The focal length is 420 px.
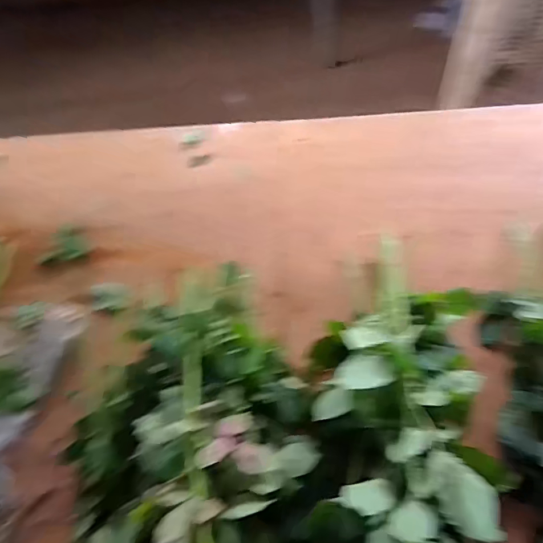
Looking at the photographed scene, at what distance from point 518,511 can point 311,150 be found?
649 millimetres

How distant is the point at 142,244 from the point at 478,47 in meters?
1.61

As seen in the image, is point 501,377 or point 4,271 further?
point 4,271

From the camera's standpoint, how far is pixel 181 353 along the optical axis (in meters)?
0.53

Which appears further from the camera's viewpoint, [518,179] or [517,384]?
[518,179]

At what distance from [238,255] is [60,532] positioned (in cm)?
45.8

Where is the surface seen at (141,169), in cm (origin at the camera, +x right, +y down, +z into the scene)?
(-22.5, -17.6, 84.1)

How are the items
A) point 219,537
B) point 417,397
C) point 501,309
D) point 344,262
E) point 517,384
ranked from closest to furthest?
point 219,537 < point 417,397 < point 517,384 < point 501,309 < point 344,262

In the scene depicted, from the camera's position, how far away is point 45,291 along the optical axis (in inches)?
29.76

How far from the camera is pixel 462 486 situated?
1.170 ft

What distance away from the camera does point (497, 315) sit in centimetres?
58.6

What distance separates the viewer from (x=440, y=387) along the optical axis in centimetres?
47.4

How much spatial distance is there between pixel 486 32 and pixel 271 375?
68.85 inches

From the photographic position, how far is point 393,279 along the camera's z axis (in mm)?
587

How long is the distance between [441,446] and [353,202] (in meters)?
0.44

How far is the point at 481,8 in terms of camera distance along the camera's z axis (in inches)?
63.11

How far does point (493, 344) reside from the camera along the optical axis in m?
0.57

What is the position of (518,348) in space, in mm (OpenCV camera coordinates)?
(352, 110, 547)

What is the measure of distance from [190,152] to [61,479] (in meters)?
0.59

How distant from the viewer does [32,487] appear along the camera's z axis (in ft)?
1.87

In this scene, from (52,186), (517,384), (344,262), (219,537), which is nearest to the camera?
(219,537)

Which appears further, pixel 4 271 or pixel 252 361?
pixel 4 271

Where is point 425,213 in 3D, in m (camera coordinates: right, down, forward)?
(0.263, -0.093, 0.696)
